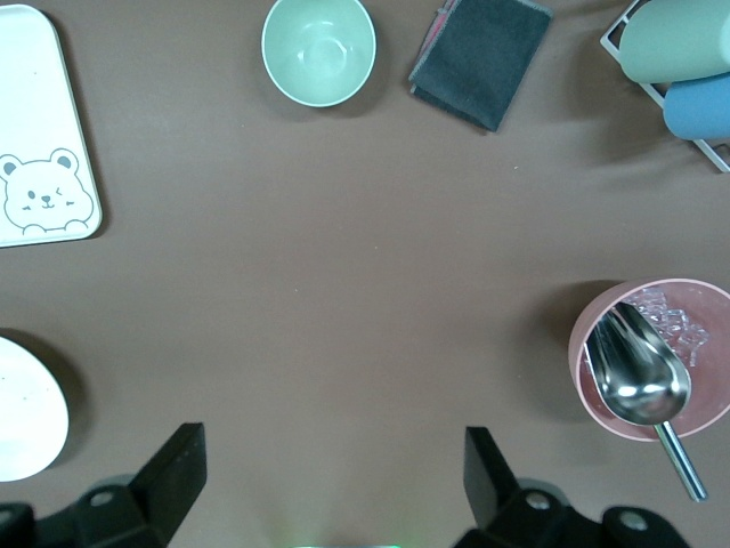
Which is nearer to us in this shot, the point at <683, 42> or the point at <48, 222>?
[a] the point at <48, 222>
[b] the point at <683, 42>
Answer: b
Next, the distance between the point at <155, 340> and the point at <397, 204>.
[a] 110 millimeters
[b] 60 millimeters
[c] 373 millimeters
[d] 203 millimeters
Answer: c
Please tell me the depth of the point at <308, 161> as seen from the camera.
[a] 362 millimeters
[b] 244 millimeters
[c] 538 millimeters
Answer: c
